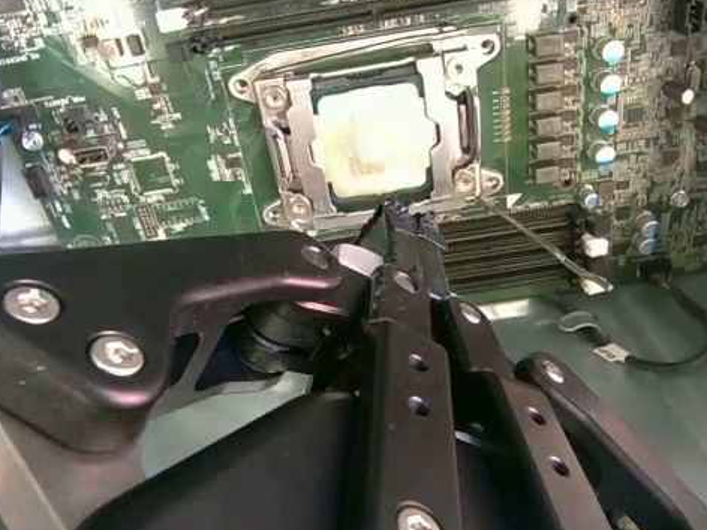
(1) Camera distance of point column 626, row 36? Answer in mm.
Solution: 222
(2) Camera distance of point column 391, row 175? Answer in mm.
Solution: 241
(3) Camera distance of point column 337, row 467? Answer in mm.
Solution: 74
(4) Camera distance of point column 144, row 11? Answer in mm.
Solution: 214
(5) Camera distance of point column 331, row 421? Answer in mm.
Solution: 81
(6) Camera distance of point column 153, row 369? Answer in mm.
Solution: 70
